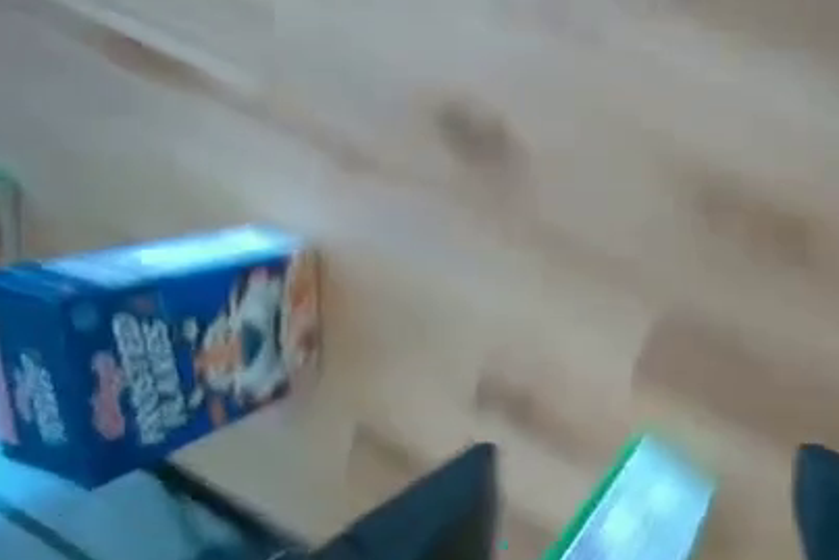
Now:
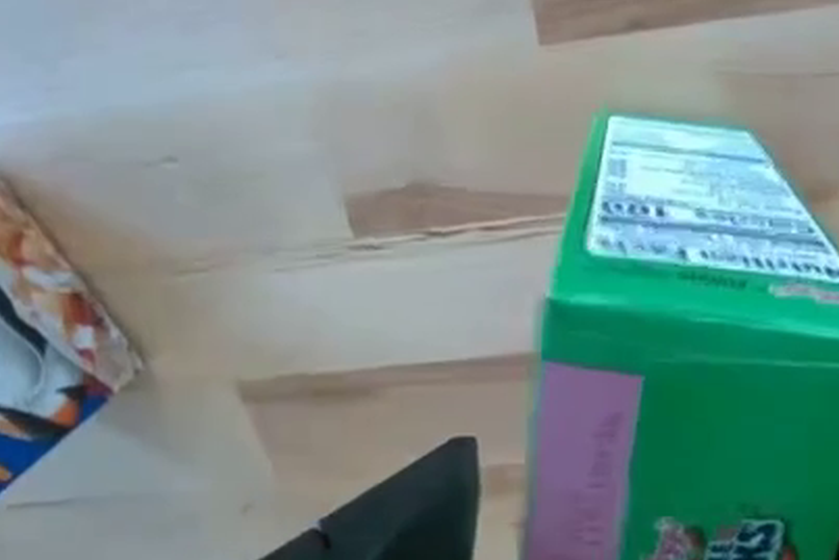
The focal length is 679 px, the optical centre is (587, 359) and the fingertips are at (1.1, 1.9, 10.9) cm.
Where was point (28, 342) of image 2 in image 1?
[274, 353]
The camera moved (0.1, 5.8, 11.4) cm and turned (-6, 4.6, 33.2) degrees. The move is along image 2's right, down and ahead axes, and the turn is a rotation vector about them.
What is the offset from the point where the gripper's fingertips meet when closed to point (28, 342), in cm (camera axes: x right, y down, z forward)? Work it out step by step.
Same point in image 1: (274, 353)
Lens distortion: small
Corrected for the turn = (274, 353) rotated by (6, -4.6, -33.2) degrees = (241, 478)
Shift in x = 241 - 28 = 213 px
Pixels from centre = 241 - 587 = -346 px
Depth = (focal length * move right - pixels from centre * move ahead) / shift = (679 * 0.1 - (-346) * 11.4) / 213 = (67.9 - (-3944.4)) / 213 = 4012.3 / 213 = 18.8 cm
Right of the camera: about -15.7 cm
Down from the camera: about -0.5 cm
Offset = (right, down, depth) - fingertips = (-15.7, -0.5, 18.8) - (1.1, 1.9, 10.9) = (-16.8, -2.4, 7.9) cm
Between the fingers? no
